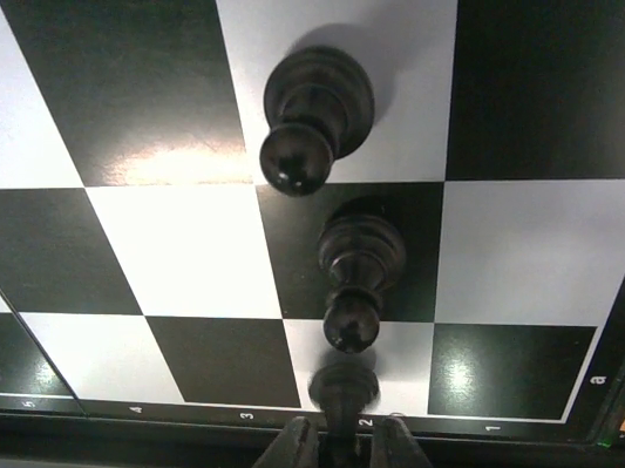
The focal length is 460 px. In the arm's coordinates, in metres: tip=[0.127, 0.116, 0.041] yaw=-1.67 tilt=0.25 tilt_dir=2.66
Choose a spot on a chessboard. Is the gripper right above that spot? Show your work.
Chessboard: pixel (537, 155)
Spot straight below the gripper: (349, 443)
Error right in the image ≈ 0.027 m
Error up in the image ≈ 0.057 m
Image right, in the arm's axes = (cos(yaw), sin(yaw)) = (cos(-1.67), sin(-1.67)) = (-0.099, -0.995)
Image up, in the arm's axes = (-sin(yaw), cos(yaw)) = (0.995, -0.099)
Move = error right × image right + error up × image up = 0.027 × (-0.099, -0.995) + 0.057 × (0.995, -0.099) = (0.054, -0.033) m
Goal = tip + move = (0.127, 0.116) + (0.054, -0.033) = (0.181, 0.083) m
Length of the move = √(0.054² + (-0.033)²) = 0.063 m
Lined up (within 0.02 m)? 0.063 ≥ 0.02, so no
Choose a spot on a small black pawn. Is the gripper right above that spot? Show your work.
Small black pawn: pixel (318, 102)
Spot straight below the gripper: (349, 443)
Error right in the image ≈ -0.005 m
Error up in the image ≈ 0.067 m
Image right, in the arm's axes = (cos(yaw), sin(yaw)) = (cos(-1.67), sin(-1.67)) = (-0.099, -0.995)
Image up, in the arm's axes = (-sin(yaw), cos(yaw)) = (0.995, -0.099)
Move = error right × image right + error up × image up = -0.005 × (-0.099, -0.995) + 0.067 × (0.995, -0.099) = (0.067, -0.002) m
Goal = tip + move = (0.127, 0.116) + (0.067, -0.002) = (0.194, 0.114) m
Length of the move = √(0.067² + (-0.002)²) = 0.067 m
Lined up (within 0.02 m)? 0.067 ≥ 0.02, so no
